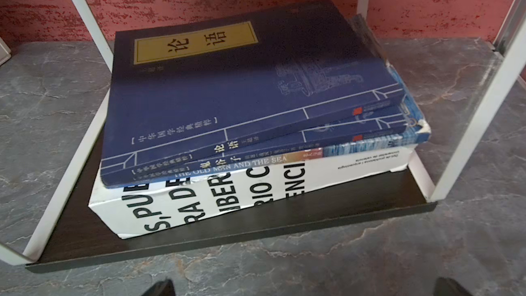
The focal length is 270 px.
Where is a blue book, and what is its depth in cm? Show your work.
Pixel: (219, 85)
Edges: (108, 111), (359, 39)
Span in pixels = √((359 − 108)² + (111 − 39)²) = 261 px
Real span ≈ 18.2 cm
Distance from the camera = focal length × real span ÷ span in pixels = 270 × 18.2 ÷ 261 = 18.8 cm
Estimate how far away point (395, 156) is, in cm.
20.3
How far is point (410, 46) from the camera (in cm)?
38.3
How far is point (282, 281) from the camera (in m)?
0.182
